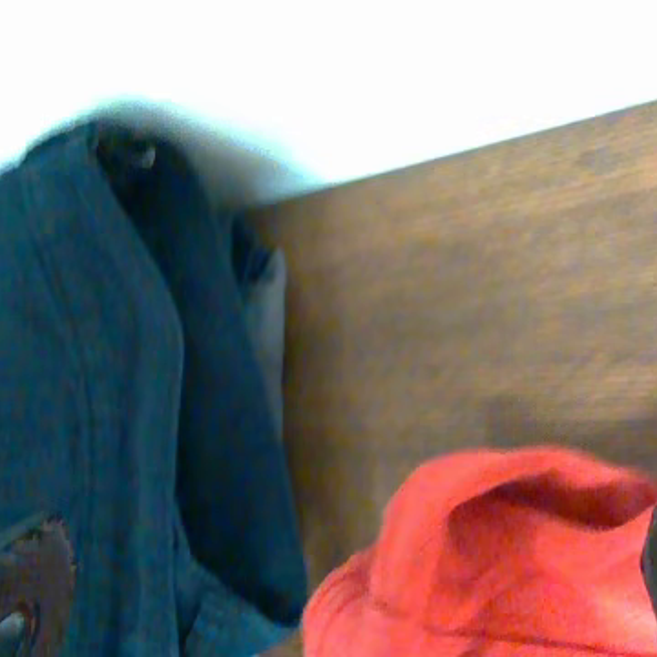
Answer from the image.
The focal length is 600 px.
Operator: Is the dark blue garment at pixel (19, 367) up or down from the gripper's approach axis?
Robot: For pointing at the dark blue garment at pixel (19, 367), the required vertical shift in the gripper's own frame is down.
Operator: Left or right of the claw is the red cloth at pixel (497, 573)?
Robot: Right, that's it.
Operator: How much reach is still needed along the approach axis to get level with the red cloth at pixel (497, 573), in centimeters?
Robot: That'd be 3.0 centimeters.
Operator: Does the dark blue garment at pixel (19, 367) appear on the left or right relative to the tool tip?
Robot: For the dark blue garment at pixel (19, 367), it's left.
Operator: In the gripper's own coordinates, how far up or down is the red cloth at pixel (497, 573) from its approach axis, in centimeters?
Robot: The up/down move of the end effector in its own frame that lines it up with the red cloth at pixel (497, 573) is 4.2 centimeters down.
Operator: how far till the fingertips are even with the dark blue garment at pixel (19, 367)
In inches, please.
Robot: Around 4.2 inches to go.
